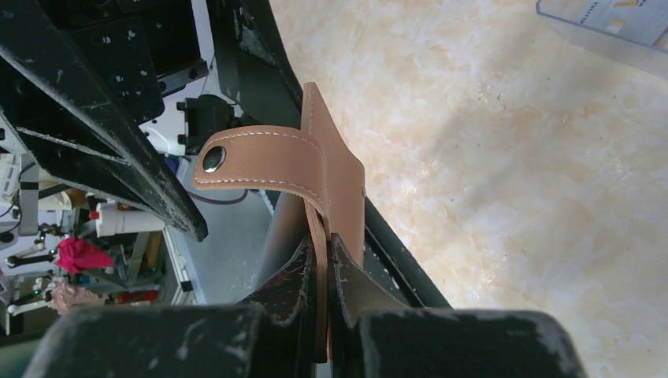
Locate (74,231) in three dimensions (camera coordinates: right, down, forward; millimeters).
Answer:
(-1986, 310, 2573)

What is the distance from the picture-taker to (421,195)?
0.367 m

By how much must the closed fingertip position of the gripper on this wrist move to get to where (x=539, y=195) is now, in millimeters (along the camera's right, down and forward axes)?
(176, -17, 134)

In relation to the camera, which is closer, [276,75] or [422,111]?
[276,75]

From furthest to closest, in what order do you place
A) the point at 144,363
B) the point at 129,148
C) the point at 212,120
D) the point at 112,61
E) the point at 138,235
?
the point at 138,235
the point at 212,120
the point at 112,61
the point at 129,148
the point at 144,363

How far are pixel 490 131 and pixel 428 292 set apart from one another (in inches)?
6.96

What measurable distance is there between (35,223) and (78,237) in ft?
7.415

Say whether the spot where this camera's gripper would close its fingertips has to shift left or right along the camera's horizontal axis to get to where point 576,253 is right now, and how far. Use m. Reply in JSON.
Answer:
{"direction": "right", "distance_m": 0.194}

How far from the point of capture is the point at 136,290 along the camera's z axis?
137.51 inches

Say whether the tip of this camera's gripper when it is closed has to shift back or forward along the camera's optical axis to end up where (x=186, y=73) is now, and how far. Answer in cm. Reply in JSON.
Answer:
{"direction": "forward", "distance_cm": 3.5}

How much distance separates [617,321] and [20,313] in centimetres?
394.0

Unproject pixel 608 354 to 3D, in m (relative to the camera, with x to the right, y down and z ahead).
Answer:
(0.204, 0.121, 0.250)

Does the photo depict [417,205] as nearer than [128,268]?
Yes

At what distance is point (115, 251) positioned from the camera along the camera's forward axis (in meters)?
3.135

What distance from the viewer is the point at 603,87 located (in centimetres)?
25.2

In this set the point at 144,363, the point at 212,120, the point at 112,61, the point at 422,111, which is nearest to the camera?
the point at 144,363

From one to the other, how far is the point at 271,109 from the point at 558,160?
0.778 ft

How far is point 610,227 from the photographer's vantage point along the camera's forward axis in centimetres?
24.9

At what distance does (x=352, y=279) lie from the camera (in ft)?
0.301

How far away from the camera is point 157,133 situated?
17.52 inches

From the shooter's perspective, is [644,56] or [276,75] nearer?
[276,75]

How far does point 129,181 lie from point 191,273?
0.776 metres

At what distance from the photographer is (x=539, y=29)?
0.927 ft

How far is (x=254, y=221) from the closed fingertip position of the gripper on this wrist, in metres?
0.487

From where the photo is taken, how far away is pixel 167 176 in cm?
11.7

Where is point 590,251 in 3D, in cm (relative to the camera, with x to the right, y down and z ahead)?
(19.6, 4.6, 25.8)

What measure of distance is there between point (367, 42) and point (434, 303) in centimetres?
31.8
